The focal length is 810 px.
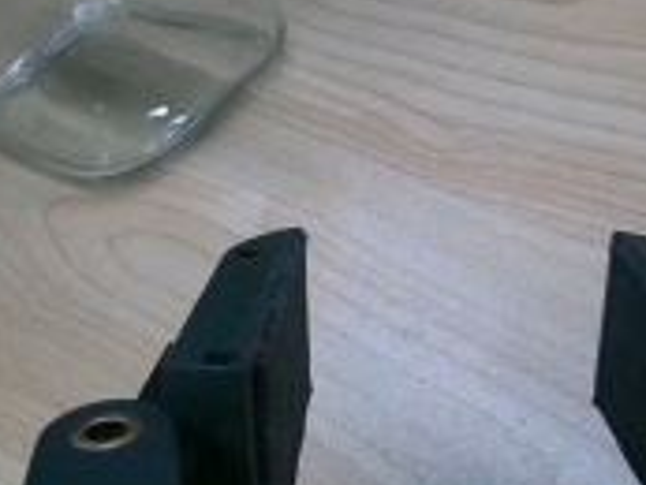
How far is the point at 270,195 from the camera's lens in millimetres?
177

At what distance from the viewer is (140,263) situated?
0.558ft

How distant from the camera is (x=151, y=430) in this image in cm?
7.0

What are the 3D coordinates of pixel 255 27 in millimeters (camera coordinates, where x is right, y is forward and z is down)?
(-17, 210, -54)

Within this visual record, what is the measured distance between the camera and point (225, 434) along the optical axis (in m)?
0.074

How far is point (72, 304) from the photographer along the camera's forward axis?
0.544 feet

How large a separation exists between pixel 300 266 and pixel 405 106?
9.7 centimetres

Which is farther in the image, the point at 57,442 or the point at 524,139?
the point at 524,139

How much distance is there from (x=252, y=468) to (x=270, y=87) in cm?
14.2

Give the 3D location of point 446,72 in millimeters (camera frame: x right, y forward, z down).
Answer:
(30, 196, -41)

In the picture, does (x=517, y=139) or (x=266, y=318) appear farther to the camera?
(x=517, y=139)

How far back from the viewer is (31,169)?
0.648ft

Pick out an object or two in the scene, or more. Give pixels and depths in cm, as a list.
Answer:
- jar (65,27): 17.0 cm

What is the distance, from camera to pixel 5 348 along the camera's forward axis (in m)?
0.161

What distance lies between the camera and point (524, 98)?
184mm

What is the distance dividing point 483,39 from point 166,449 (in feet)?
0.525

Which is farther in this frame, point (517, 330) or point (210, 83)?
point (210, 83)
